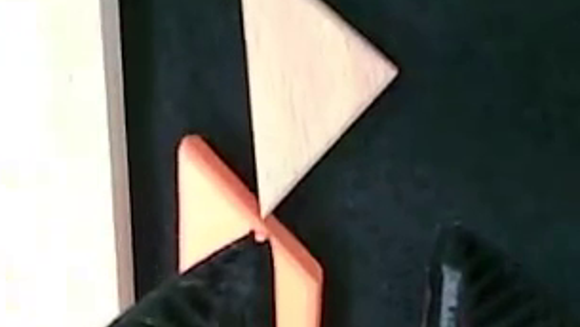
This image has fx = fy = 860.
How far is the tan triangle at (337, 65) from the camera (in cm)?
14.4
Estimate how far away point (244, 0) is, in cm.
14.0
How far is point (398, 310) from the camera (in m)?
0.160
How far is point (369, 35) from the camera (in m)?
0.147
